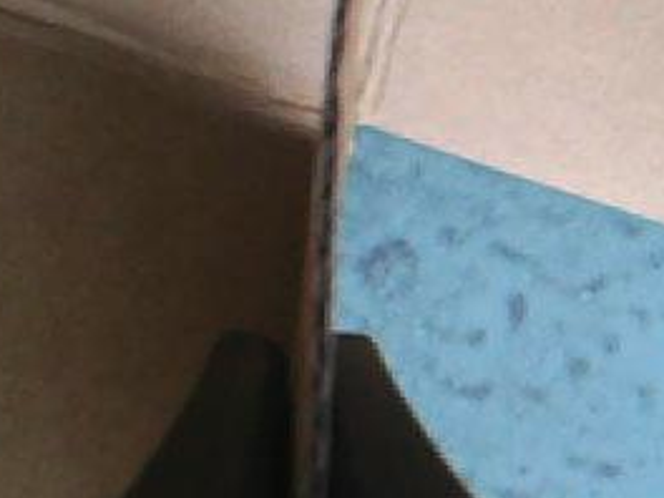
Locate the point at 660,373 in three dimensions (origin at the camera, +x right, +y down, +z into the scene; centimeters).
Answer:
(5.6, 2.1, 22.2)

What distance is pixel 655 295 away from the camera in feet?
0.71

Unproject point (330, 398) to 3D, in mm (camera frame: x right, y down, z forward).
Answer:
(0, 12, 106)

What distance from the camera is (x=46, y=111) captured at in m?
0.17

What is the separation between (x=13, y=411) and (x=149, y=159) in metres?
0.04

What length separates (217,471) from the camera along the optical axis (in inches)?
3.68

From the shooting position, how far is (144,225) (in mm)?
174

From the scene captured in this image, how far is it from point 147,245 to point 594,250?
78 mm

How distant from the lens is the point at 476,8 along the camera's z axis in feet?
0.62

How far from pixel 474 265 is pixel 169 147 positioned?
2.21 inches

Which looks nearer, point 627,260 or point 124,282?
point 124,282

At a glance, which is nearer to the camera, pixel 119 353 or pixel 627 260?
pixel 119 353

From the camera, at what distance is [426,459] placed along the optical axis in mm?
97

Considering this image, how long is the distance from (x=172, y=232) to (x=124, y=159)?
0.01m

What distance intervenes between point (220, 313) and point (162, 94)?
0.108ft

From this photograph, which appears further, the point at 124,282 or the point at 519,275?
the point at 519,275

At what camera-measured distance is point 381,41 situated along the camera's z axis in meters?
0.18

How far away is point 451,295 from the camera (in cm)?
20.2

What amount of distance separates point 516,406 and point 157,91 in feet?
0.27

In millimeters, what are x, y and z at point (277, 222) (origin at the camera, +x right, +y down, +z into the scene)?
(-8, -4, 182)

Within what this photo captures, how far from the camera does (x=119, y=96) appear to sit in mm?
169
